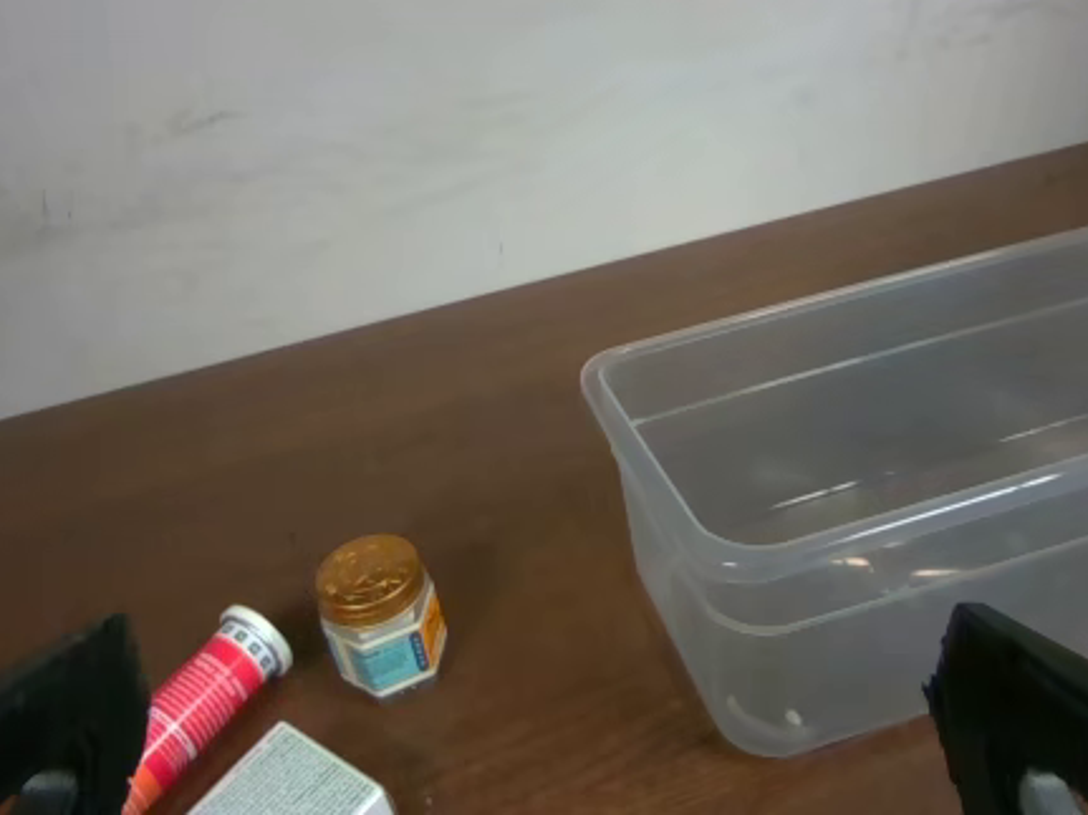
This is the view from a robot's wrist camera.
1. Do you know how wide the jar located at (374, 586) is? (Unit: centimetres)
4.2
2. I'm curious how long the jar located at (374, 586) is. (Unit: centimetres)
5.9
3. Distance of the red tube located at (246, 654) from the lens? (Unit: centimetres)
30.8
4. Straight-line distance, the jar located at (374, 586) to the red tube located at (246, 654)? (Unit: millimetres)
61
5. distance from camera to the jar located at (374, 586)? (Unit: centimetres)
29.5
